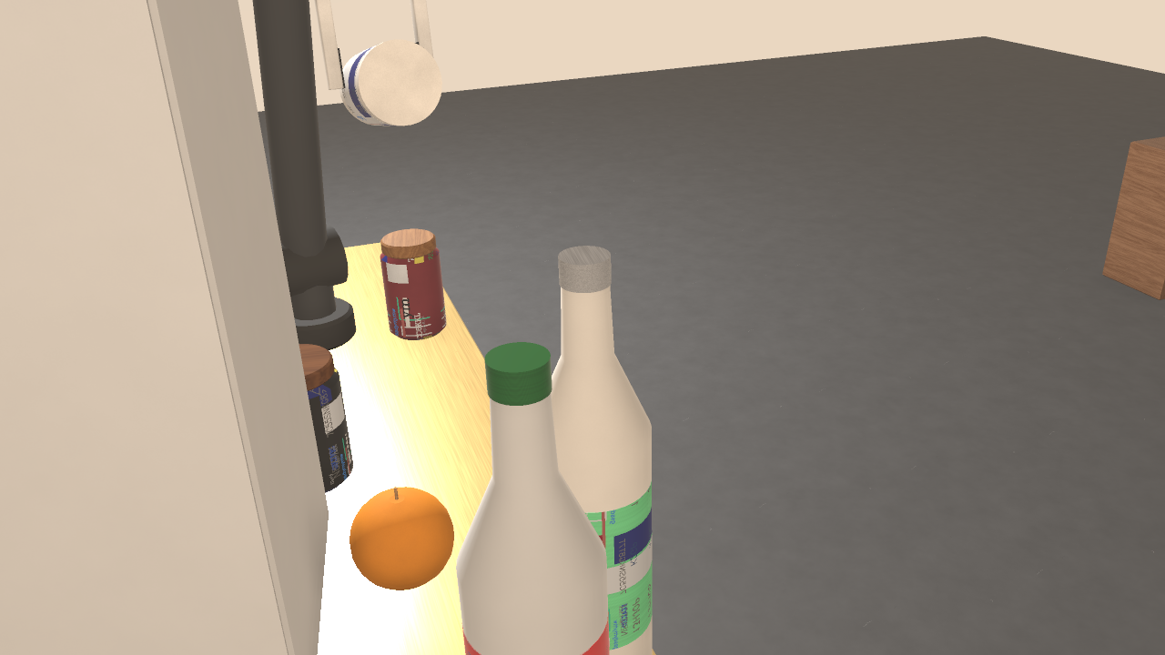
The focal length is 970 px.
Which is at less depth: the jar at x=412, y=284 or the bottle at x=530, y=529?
The bottle
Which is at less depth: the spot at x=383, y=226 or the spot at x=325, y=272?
The spot at x=325, y=272
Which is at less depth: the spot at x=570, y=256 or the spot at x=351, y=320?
The spot at x=570, y=256
